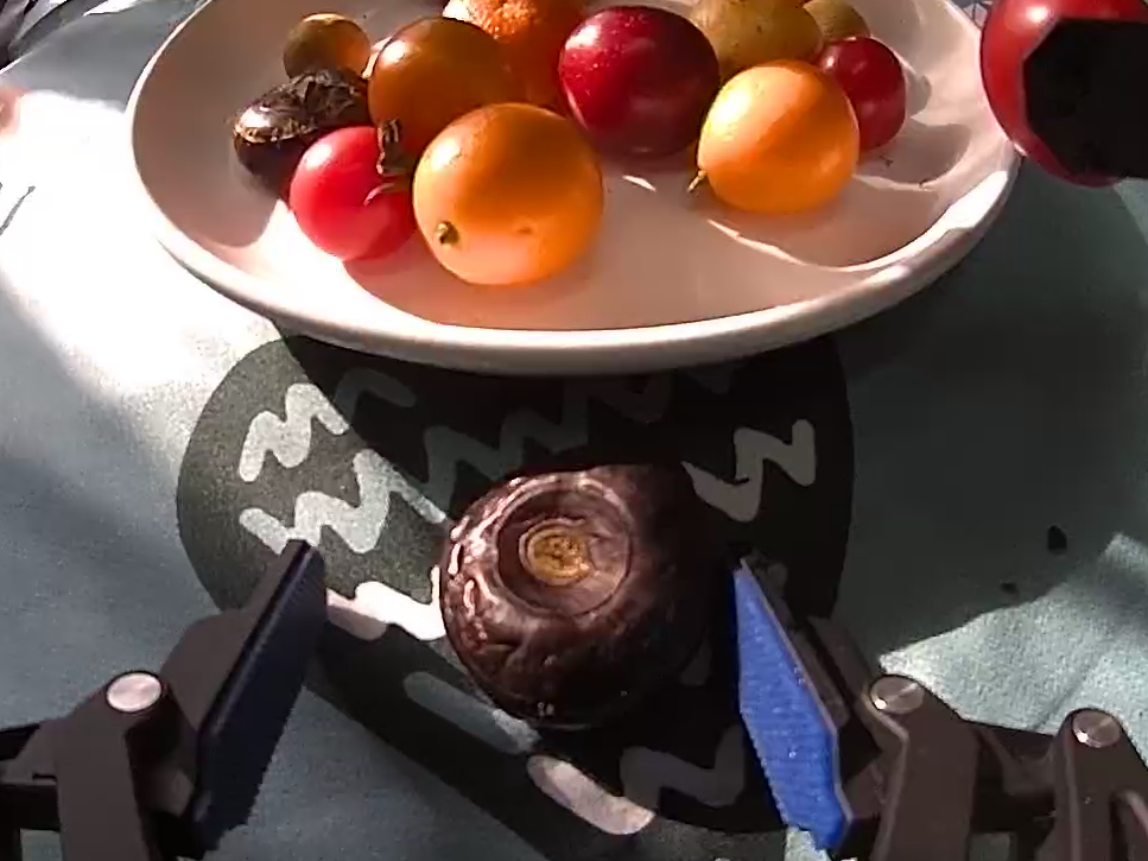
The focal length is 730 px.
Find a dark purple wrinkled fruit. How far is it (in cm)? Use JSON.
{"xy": [576, 581], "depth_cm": 10.5}
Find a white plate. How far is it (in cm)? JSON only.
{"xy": [682, 280], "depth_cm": 15.6}
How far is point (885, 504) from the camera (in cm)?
12.7
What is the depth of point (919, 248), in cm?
12.5
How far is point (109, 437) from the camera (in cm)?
15.1
